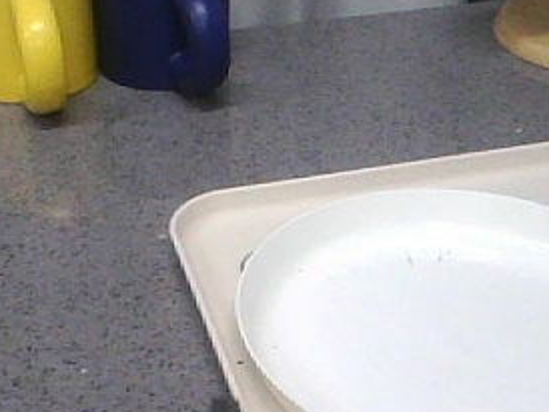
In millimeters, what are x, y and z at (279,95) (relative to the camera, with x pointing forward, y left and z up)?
(623, -3, 69)

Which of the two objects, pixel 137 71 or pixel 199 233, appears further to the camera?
pixel 137 71

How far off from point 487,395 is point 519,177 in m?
0.178

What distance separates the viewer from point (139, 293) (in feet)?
1.446

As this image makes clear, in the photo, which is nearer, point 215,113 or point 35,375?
point 35,375

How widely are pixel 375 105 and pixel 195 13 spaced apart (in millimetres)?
124

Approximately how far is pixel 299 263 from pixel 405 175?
3.81 inches

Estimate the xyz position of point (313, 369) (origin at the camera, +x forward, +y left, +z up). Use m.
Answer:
(0.394, -0.016, -0.066)

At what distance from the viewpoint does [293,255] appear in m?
0.451

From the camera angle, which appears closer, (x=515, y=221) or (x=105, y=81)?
(x=515, y=221)

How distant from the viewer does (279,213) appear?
1.632 feet

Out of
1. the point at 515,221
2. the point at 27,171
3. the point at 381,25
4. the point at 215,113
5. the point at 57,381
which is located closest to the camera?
the point at 57,381

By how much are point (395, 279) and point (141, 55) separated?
0.822ft

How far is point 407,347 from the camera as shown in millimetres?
407

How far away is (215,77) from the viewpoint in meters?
0.592

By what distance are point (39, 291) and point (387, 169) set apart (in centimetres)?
18.9

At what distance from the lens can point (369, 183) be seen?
20.19 inches

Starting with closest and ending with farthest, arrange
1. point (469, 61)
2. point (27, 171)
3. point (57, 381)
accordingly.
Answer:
1. point (57, 381)
2. point (27, 171)
3. point (469, 61)

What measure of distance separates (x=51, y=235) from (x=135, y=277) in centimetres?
5.8

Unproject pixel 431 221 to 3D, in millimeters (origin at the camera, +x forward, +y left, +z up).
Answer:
(476, -75, -7)

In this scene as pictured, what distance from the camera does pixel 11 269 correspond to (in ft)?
1.495

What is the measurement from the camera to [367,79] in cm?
64.3

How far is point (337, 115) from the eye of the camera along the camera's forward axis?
59.9 centimetres
